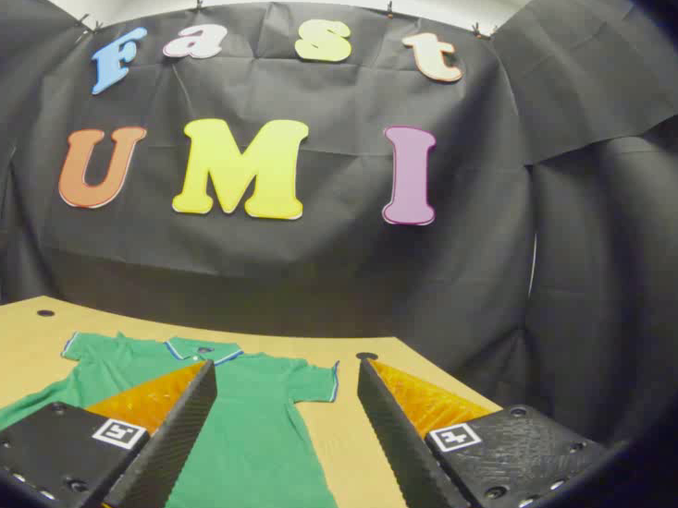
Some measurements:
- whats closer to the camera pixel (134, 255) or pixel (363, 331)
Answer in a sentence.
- In this photo, of pixel (134, 255) and pixel (363, 331), the one closer to the camera is pixel (134, 255).
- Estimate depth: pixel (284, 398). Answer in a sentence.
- Pixel (284, 398) sits 43.1 cm from the camera.
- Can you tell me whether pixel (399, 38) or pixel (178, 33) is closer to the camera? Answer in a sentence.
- Between pixel (399, 38) and pixel (178, 33), the one that comes first in depth is pixel (178, 33).
